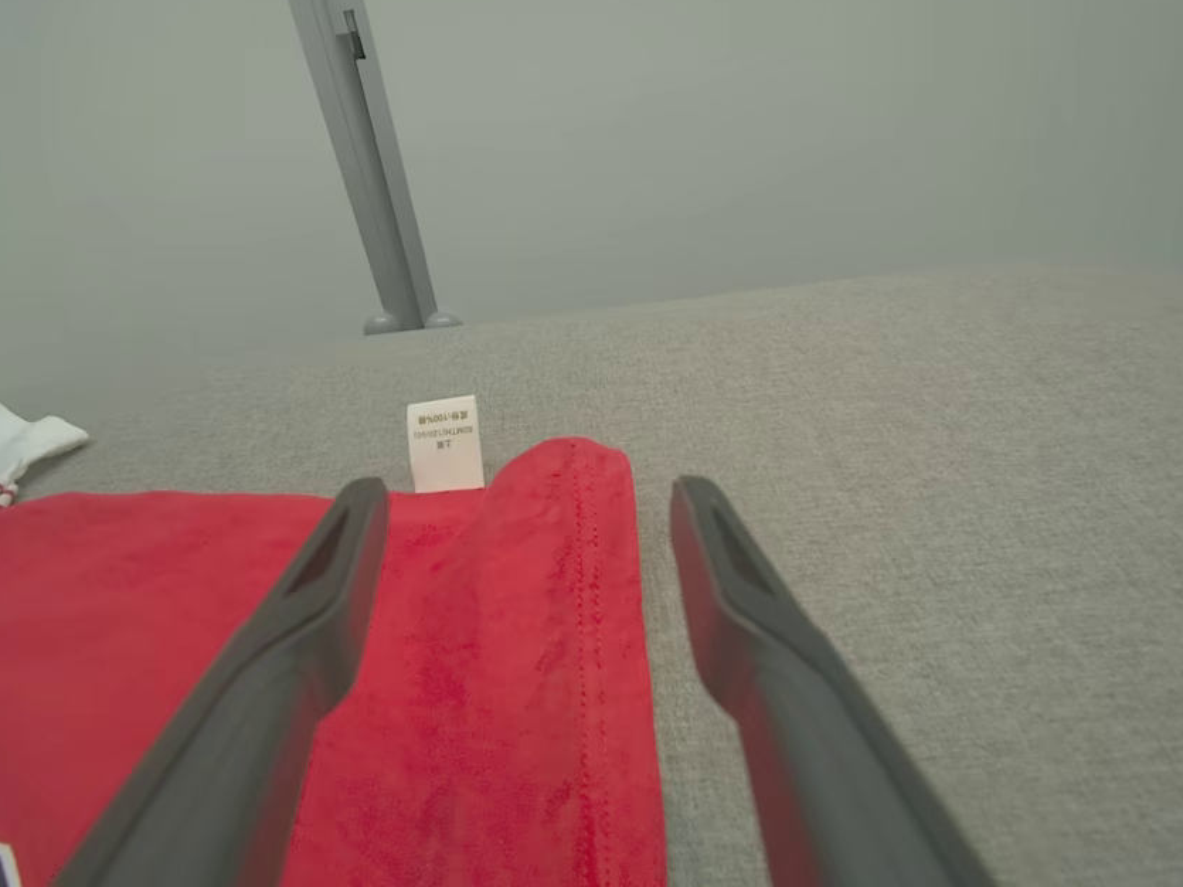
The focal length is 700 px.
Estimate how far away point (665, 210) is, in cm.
62.0
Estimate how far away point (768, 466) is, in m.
0.238
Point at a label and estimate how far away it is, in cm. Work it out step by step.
Location: (442, 441)
Opposite edges: (439, 400), (449, 490)
Size in pixels = sqrt((449 - 439)**2 + (490 - 400)**2) = 91 px
Real size ~ 3.1 cm
Distance = focal length * real size / size in pixels = 700 * 3.1 / 91 = 23.8 cm
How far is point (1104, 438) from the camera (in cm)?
23.2
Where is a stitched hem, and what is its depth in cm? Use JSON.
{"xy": [588, 662], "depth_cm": 17.2}
